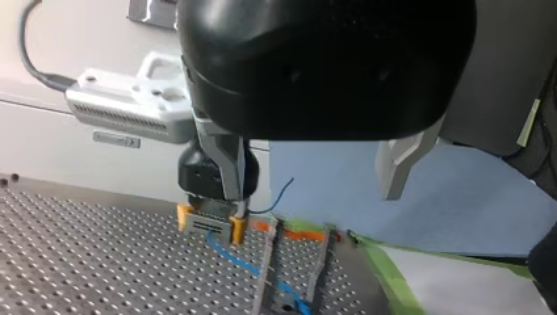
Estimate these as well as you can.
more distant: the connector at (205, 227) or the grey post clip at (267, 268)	connector
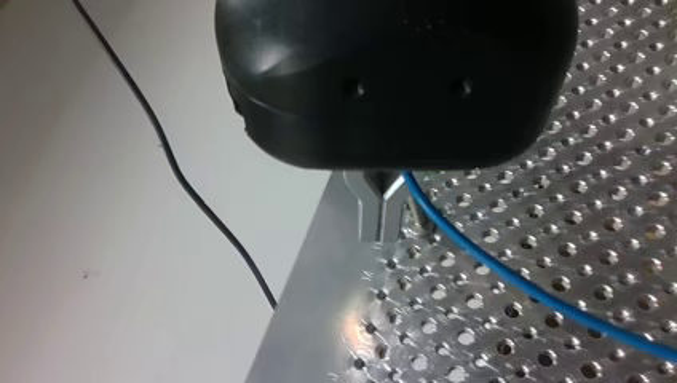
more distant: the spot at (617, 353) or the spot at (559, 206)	spot at (559, 206)
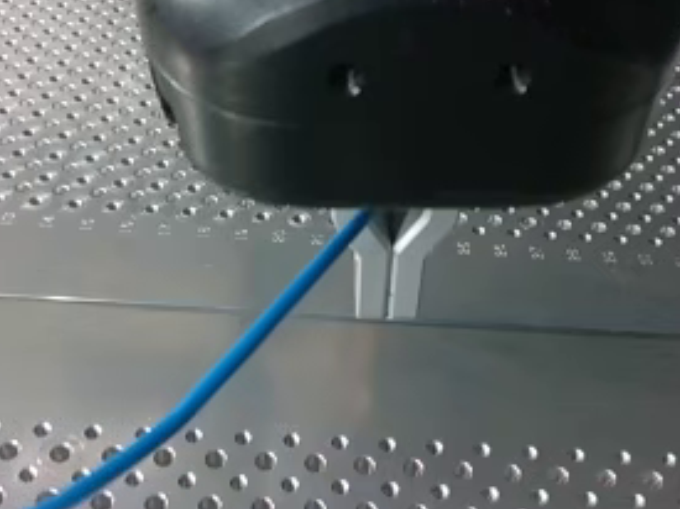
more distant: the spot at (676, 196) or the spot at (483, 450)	spot at (676, 196)
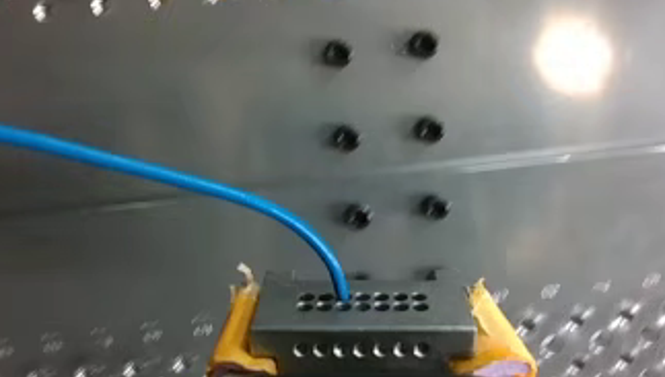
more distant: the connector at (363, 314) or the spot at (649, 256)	spot at (649, 256)
